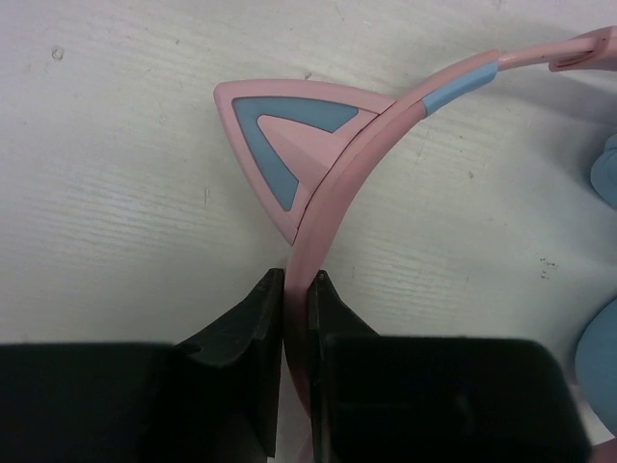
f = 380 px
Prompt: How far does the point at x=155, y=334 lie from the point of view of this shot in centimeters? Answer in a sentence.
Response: From the viewpoint of this photo, the point at x=155, y=334 is 15.2cm away.

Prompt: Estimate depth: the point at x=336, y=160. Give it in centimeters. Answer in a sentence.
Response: The point at x=336, y=160 lies at roughly 11.3cm from the camera.

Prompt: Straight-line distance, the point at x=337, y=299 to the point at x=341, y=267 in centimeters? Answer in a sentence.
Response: The point at x=341, y=267 lies at a distance from the point at x=337, y=299 of about 4.8cm.

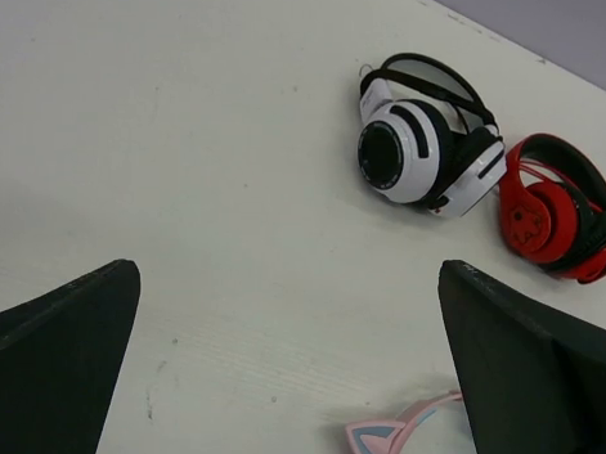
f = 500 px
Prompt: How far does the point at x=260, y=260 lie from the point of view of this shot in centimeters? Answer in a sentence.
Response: From the viewpoint of this photo, the point at x=260, y=260 is 44.7cm away.

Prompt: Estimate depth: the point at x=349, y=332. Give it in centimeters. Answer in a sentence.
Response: The point at x=349, y=332 lies at roughly 45.5cm from the camera.

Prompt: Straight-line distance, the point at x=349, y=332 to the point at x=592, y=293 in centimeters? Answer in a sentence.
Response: The point at x=592, y=293 lies at a distance from the point at x=349, y=332 of about 32.3cm.

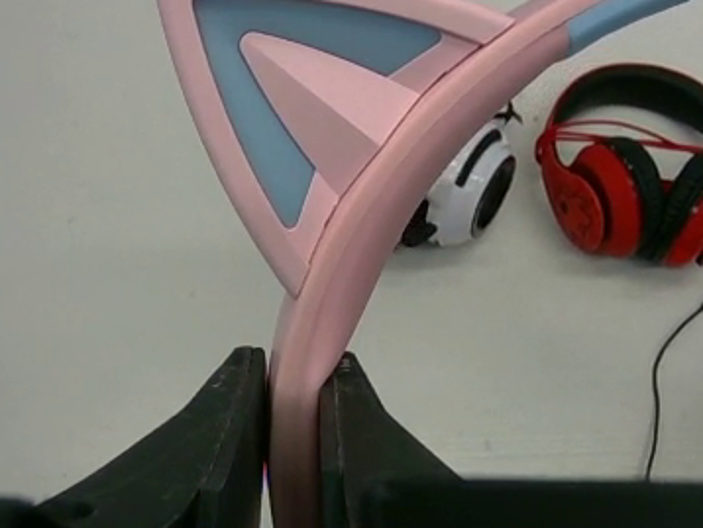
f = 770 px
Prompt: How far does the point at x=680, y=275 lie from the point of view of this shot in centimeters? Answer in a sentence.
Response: From the viewpoint of this photo, the point at x=680, y=275 is 59.9cm away.

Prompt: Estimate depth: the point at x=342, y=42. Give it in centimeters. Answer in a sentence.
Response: The point at x=342, y=42 lies at roughly 12.6cm from the camera.

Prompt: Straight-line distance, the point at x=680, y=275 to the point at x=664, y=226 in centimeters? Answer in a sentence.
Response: The point at x=664, y=226 lies at a distance from the point at x=680, y=275 of about 7.2cm.

